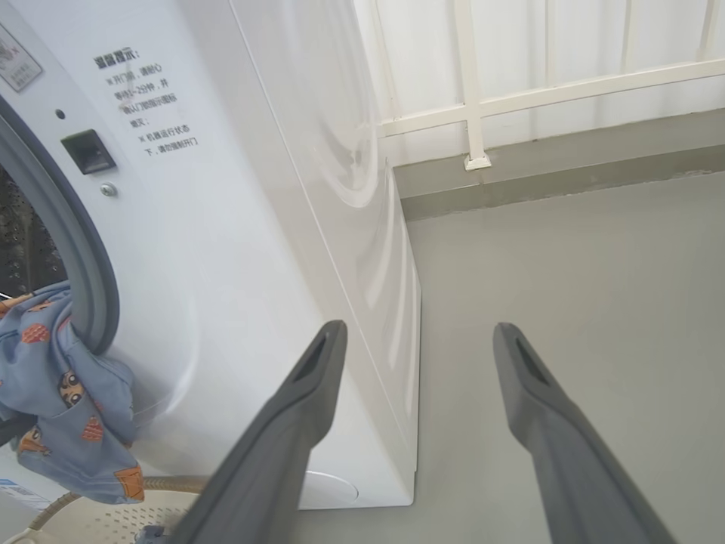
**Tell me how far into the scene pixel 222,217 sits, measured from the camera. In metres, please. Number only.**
0.209

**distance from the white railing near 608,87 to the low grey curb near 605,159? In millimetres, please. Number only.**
169

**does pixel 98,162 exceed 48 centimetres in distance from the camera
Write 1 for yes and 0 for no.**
0

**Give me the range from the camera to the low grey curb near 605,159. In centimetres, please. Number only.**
86.1

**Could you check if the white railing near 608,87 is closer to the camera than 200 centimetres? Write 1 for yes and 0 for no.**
1

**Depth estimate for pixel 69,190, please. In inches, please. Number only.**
9.4

